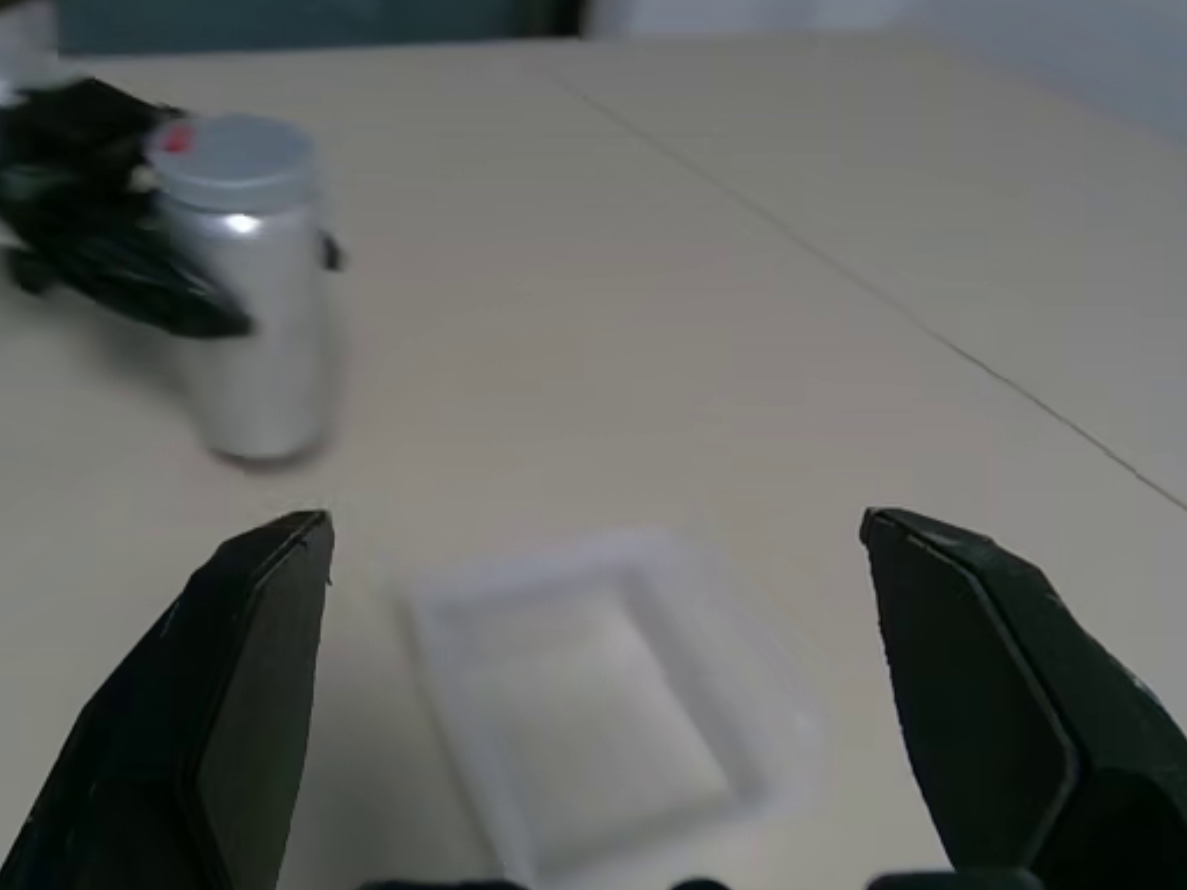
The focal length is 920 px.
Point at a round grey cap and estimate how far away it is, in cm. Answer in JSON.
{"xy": [228, 163], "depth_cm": 29.8}
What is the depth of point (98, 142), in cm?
31.7
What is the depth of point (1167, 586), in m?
0.394
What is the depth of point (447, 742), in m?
0.287
